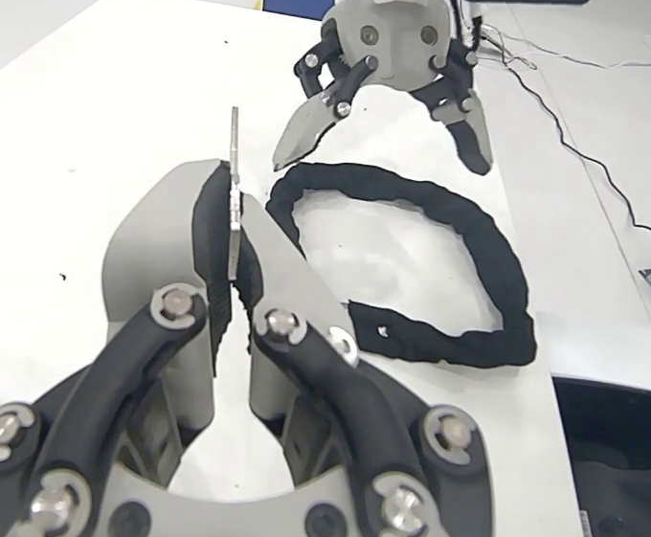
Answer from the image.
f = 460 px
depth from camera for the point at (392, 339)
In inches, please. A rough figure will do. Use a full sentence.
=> The estimated depth of the point at (392, 339) from the camera is 13 in.
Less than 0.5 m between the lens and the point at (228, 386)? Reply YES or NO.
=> YES
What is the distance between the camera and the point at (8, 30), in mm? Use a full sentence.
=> The estimated depth of the point at (8, 30) from the camera is 1596 mm.
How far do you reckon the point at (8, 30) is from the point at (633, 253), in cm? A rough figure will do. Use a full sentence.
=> Taking depth into account, the point at (8, 30) and the point at (633, 253) are 239 cm apart.
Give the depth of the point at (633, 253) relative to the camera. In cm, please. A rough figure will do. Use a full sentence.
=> The point at (633, 253) appears at a camera distance of 147 cm.
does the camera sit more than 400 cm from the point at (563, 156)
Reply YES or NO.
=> NO
